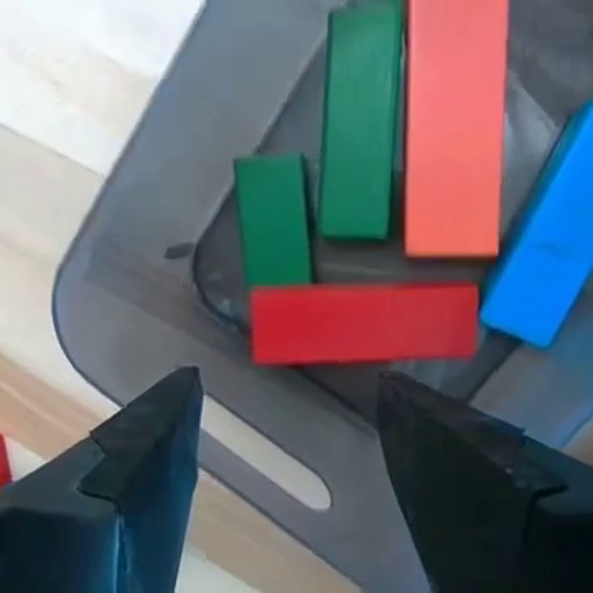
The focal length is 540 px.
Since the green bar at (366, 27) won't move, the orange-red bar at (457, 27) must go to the left in the image to meet it.
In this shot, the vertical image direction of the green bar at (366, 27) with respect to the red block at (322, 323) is up.
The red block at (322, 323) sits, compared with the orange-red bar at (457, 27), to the left in the photo.
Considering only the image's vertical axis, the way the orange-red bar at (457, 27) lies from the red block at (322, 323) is up.
